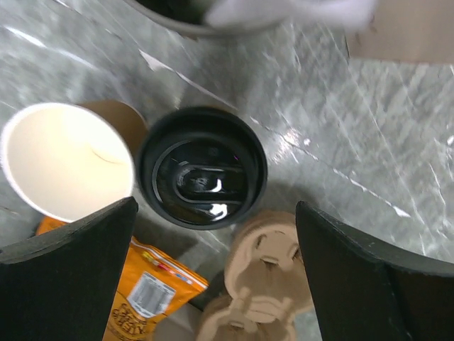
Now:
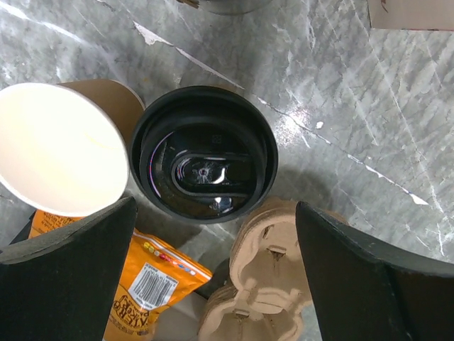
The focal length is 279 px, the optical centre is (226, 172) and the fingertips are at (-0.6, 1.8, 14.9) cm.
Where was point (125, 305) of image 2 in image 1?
[124, 313]
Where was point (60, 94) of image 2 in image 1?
[76, 112]
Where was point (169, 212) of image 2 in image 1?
[168, 218]
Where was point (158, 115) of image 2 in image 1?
[162, 131]
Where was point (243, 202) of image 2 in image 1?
[236, 208]
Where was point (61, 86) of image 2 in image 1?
[77, 105]
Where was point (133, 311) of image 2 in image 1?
[132, 319]
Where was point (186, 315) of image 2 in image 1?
[182, 327]
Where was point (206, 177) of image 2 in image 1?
[203, 185]
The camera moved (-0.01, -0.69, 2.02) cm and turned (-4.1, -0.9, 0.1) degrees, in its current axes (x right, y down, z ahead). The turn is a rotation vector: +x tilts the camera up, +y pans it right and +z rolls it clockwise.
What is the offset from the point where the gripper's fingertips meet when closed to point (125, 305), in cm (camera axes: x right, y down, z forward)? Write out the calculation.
Match in image 1: (124, 313)
Lens distortion: small
Corrected for the turn = (124, 313) rotated by (4.1, 0.9, -0.1) degrees = (132, 288)
Parallax in y = 288 − 305 = -17 px
Pixels from centre = 288 − 172 = 116 px
Depth = (focal length × move down − pixels from centre × move ahead) ÷ parallax = (279 × (-0.69) − 116 × 2.02) ÷ (-17) = (-192.51 − 234.32) ÷ (-17) = -426.83 ÷ (-17) = 25.1 cm
Right of the camera ≈ -9.1 cm
Down from the camera ≈ 12.2 cm
Offset = (right, down, depth) − fingertips = (-9.1, 12.2, 25.1) − (-0.6, 1.8, 14.9) = (-8.5, 10.4, 10.2) cm
Between the fingers? no
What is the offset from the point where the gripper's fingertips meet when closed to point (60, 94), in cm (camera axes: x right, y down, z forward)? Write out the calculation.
Match in image 1: (76, 112)
Lens distortion: small
Corrected for the turn = (76, 112) rotated by (4.1, 0.9, -0.1) degrees = (79, 92)
Parallax in x = 79 − 60 = 19 px
Pixels from centre = 79 − 226 = -147 px
Depth = (focal length × move right − pixels from centre × move ahead) ÷ parallax = (279 × (-0.01) − (-147) × 2.02) ÷ 19 = (-2.79 − (-296.94)) ÷ 19 = 294.15 ÷ 19 = 15.5 cm
Right of the camera = (x − centre x) × depth ÷ focal length = (60 − 226) × 15.5 ÷ 279 = -9.2 cm
Down from the camera = (y − centre y) × depth ÷ focal length = (94 − 172) × 15.5 ÷ 279 = -4.3 cm
Offset = (right, down, depth) − fingertips = (-9.2, -4.3, 15.5) − (-0.6, 1.8, 14.9) = (-8.6, -6.1, 0.6) cm
Between the fingers? no
